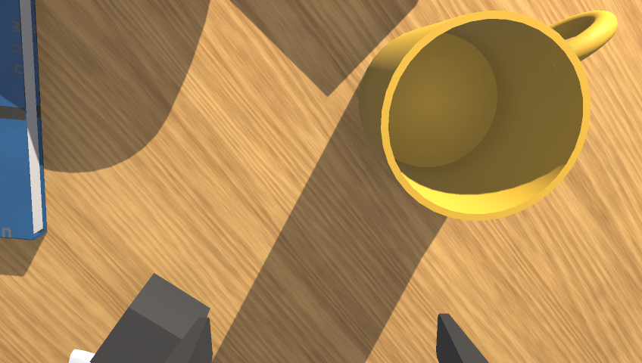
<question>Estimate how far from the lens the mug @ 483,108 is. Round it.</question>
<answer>It's roughly 0.28 meters from the lens.</answer>
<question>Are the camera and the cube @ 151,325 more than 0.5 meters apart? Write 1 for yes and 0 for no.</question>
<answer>0</answer>
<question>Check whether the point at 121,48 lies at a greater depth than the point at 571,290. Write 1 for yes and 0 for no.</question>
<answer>0</answer>
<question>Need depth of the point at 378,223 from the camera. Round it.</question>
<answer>0.30 meters from the camera.</answer>
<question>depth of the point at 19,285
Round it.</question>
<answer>Approximately 0.30 meters.</answer>
